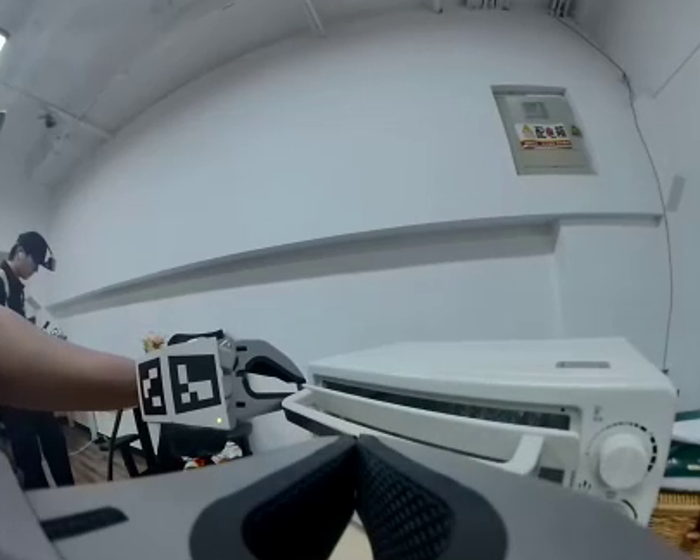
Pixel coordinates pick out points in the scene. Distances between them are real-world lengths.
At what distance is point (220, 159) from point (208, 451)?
1689mm

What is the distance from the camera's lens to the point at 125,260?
1662 mm

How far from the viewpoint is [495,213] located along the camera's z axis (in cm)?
106.6

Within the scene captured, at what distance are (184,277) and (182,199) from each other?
1.698ft

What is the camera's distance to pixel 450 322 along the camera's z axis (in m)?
1.196

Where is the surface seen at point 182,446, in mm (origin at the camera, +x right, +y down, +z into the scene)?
(-891, 852, 1065)

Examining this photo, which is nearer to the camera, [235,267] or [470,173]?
[470,173]

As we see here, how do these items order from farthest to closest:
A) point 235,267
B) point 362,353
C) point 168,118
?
point 168,118 → point 235,267 → point 362,353

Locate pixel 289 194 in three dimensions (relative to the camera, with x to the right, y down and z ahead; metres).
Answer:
(-0.314, -0.449, 1.326)

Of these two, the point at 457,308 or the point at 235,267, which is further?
the point at 235,267

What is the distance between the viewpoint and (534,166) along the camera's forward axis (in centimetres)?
105.4

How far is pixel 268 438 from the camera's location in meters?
1.365

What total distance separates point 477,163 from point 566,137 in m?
0.541

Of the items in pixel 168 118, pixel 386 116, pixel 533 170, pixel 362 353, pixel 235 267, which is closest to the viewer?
pixel 362 353

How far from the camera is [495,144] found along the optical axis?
1.101m

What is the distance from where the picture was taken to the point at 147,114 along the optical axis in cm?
181.8

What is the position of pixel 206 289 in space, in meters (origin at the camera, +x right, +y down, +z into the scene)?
(-0.917, 0.047, 1.550)

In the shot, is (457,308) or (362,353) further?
(457,308)

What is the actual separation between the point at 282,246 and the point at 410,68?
122.7 centimetres

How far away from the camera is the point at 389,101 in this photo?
1.254m

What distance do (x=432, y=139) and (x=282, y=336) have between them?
4.205ft

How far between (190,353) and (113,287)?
2376mm

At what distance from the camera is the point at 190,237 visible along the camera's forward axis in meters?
1.478
